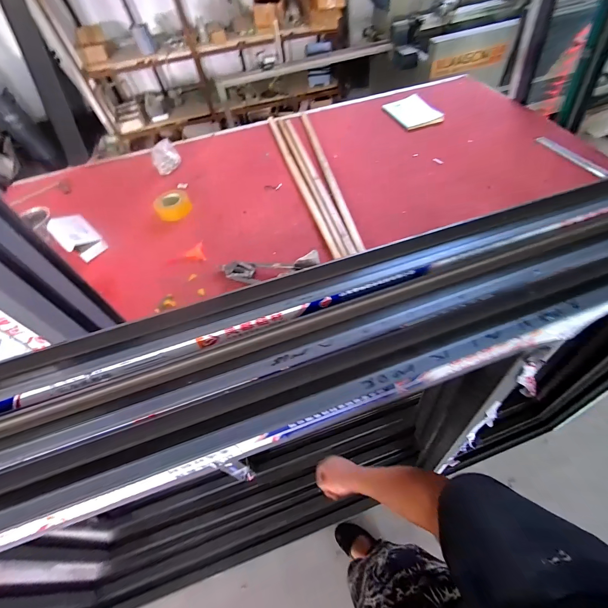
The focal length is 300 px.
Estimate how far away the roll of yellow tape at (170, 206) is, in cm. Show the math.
Edge pixels: (153, 206), (192, 206)
Physical size ≈ 15.3 cm
Size in pixels = 192 - 153 = 39 px
Distance from the camera = focal length * physical size / size in pixels = 300 * 15.3 / 39 = 117.7 cm
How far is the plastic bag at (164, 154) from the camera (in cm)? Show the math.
Edge pixels: (156, 143), (174, 171)
Physical size ≈ 14.8 cm
Size in pixels = sqrt((174 - 156)^2 + (171 - 143)^2) = 33 px
Distance from the camera = focal length * physical size / size in pixels = 300 * 14.8 / 33 = 134.5 cm
